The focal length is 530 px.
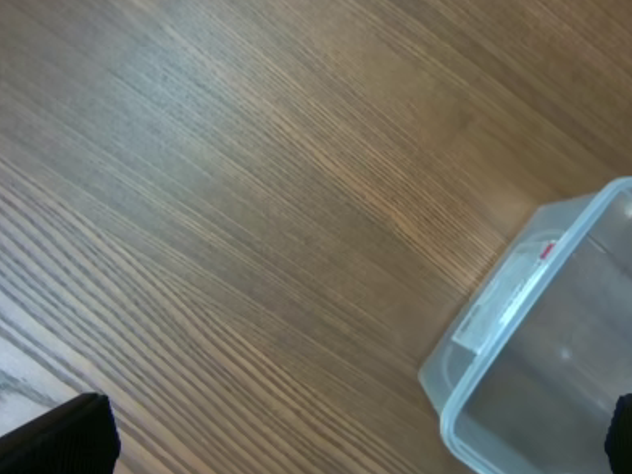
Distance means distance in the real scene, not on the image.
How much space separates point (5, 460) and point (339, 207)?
30.0 cm

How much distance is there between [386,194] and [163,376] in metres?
0.194

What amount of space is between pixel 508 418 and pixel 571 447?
0.056 metres

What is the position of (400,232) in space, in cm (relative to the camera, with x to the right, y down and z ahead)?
(6.0, -0.3, 36.5)

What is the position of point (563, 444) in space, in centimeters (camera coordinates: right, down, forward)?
(18.5, 15.5, 37.2)

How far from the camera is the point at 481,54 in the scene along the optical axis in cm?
36.7

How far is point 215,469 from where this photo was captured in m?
0.361

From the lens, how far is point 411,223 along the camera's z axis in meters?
0.366

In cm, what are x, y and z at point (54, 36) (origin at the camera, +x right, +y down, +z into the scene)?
(-16.8, -13.0, 35.4)

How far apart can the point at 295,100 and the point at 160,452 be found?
0.253 m

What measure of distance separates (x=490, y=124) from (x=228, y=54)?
0.623 ft

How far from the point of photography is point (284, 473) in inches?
14.29

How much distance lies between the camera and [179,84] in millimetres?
358

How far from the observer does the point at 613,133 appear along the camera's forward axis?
37.3 cm

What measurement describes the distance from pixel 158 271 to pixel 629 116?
0.360 meters

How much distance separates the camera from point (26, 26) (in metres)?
0.353

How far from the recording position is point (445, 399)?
0.366 meters

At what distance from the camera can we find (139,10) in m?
0.356
